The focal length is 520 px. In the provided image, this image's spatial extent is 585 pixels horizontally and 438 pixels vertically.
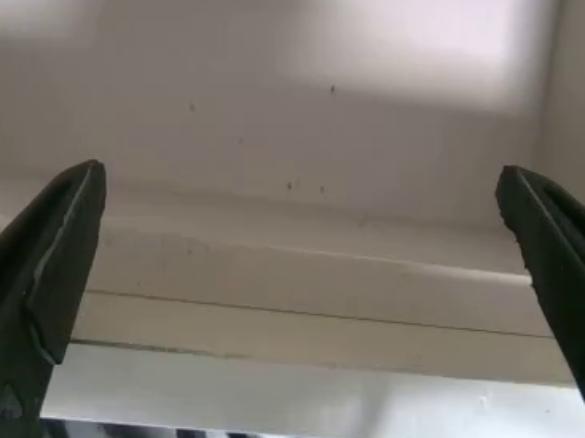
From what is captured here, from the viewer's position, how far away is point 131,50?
0.905 ft

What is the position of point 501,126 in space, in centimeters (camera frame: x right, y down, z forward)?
(12.2, -5.5, 30.8)

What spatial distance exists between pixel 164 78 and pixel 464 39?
0.561 ft

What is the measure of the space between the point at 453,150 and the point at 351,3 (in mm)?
103

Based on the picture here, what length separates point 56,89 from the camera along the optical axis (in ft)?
0.88

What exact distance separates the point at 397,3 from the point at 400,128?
0.07m

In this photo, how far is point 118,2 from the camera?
27.0 centimetres

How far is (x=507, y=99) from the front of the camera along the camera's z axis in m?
0.31

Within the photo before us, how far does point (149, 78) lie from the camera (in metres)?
0.28

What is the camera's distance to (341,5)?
0.29m

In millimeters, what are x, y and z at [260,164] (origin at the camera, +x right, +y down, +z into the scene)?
(-18, -31, 295)

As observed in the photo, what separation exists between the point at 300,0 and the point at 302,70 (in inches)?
1.50

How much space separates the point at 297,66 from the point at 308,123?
33mm

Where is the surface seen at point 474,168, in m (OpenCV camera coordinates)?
(0.106, -0.030, 0.310)

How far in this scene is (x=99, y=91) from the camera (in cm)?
27.7

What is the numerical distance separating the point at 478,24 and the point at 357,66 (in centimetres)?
7.3

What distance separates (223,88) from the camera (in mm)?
286

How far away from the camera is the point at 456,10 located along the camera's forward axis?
29.3cm
